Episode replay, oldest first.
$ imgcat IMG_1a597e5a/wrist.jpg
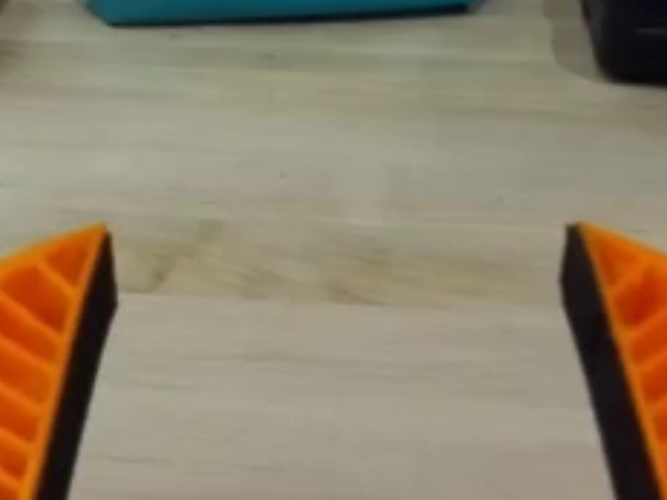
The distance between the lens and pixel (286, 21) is 56.7 centimeters.
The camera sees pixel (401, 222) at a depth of 44.1 centimeters.
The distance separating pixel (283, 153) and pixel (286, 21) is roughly 12.1 centimeters.
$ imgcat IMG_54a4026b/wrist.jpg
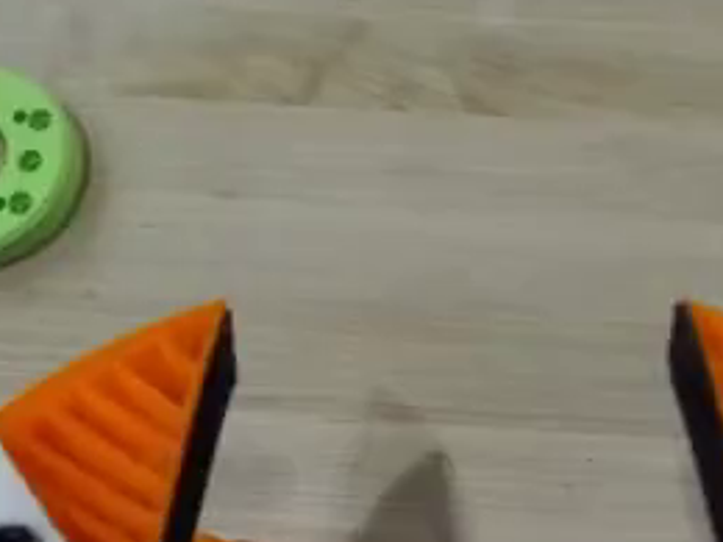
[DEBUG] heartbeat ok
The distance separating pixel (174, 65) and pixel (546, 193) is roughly 17.8 centimeters.
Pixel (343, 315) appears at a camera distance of 42.0 centimeters.
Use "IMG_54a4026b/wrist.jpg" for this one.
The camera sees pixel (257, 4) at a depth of 47.4 centimeters.
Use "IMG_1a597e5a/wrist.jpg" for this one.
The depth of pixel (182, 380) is 37.6 centimeters.
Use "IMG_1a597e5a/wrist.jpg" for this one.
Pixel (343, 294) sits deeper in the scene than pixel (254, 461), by 5.8 centimeters.
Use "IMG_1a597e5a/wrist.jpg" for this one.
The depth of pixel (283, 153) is 47.6 centimeters.
